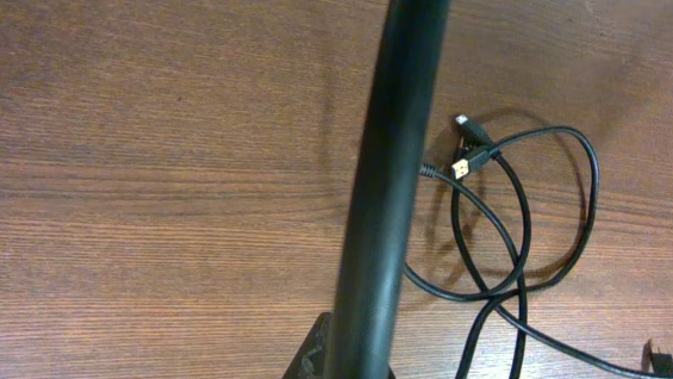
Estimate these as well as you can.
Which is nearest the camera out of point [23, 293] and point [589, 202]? point [23, 293]
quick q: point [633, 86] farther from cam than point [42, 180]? yes
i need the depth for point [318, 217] 27.2 cm
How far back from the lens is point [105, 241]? 23.5 cm
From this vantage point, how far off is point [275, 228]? 26.3 cm
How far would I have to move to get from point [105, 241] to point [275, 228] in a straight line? 10.2 cm
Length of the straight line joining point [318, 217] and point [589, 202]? 25.1 cm
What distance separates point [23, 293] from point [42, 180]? 6.5 cm
